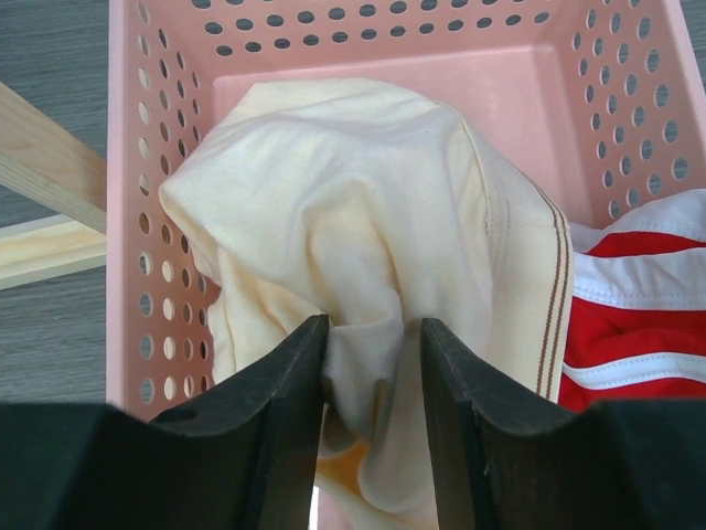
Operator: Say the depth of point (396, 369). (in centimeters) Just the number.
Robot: 13.9
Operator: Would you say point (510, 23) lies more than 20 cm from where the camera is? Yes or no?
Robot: yes
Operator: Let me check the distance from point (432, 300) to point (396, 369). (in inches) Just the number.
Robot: 0.9
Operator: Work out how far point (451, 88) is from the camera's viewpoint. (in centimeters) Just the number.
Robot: 25.6
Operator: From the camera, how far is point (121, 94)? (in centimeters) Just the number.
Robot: 17.5
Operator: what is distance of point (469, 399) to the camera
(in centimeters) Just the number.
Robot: 8.1
